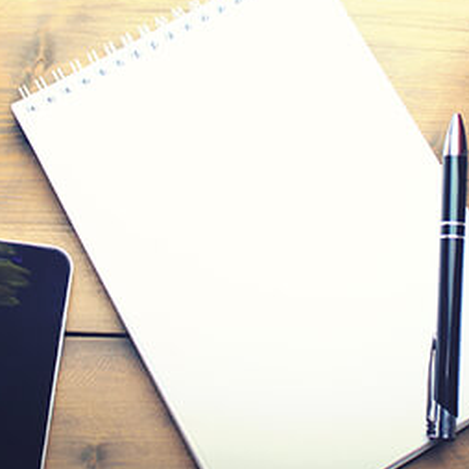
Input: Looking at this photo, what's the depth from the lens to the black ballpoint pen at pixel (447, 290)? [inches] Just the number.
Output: 15.4
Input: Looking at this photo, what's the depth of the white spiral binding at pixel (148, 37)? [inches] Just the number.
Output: 16.1
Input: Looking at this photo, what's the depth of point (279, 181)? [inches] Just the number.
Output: 15.9
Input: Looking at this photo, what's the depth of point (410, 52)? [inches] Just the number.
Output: 16.7
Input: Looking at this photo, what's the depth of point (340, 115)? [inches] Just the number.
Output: 16.1
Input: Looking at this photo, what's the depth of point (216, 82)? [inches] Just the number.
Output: 16.1
